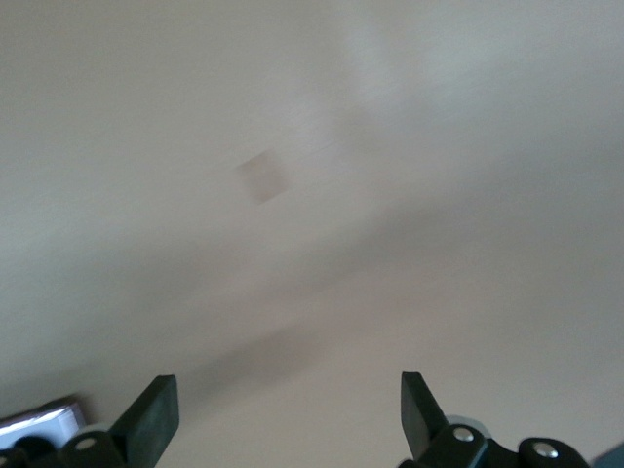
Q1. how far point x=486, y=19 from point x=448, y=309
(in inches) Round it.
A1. Around 9 in, point to point.

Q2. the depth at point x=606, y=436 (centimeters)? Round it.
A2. Around 35 cm.

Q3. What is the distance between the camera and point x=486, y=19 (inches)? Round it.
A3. Roughly 11 in.

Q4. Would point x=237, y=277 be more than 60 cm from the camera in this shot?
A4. No

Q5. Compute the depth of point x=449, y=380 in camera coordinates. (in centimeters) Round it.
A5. Its depth is about 31 cm.

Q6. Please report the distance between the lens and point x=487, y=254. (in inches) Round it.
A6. It's roughly 12 in from the lens.

